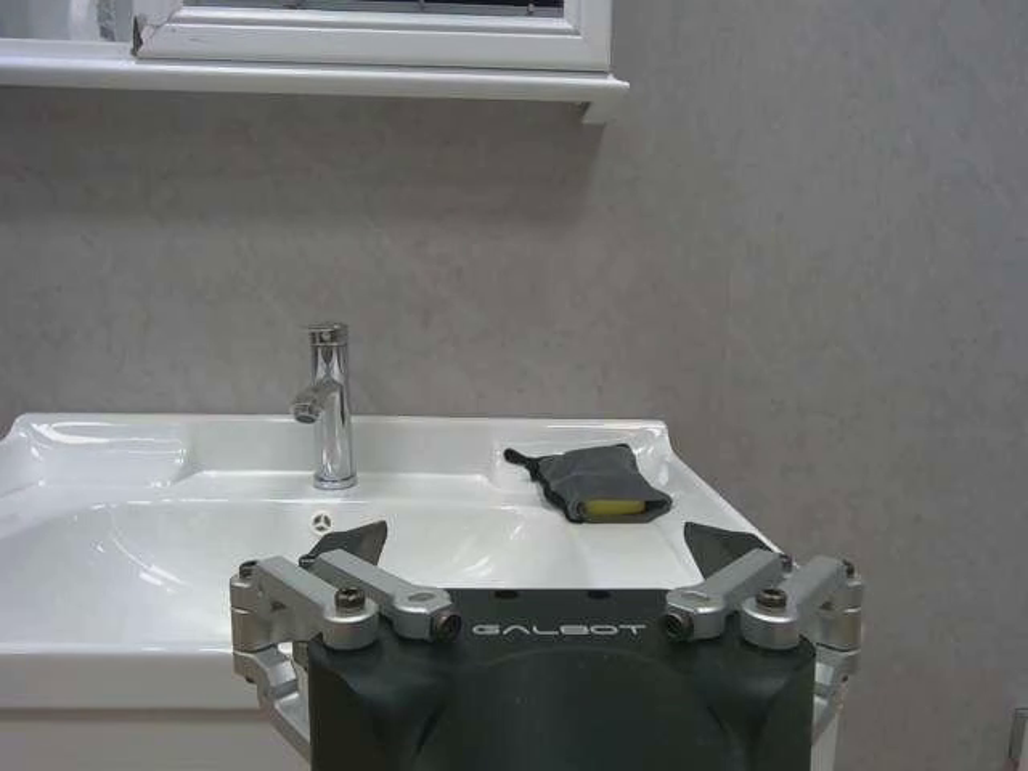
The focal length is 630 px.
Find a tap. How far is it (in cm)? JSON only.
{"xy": [323, 402], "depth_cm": 64.4}
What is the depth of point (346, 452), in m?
0.733
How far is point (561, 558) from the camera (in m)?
0.585
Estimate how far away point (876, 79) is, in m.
0.765
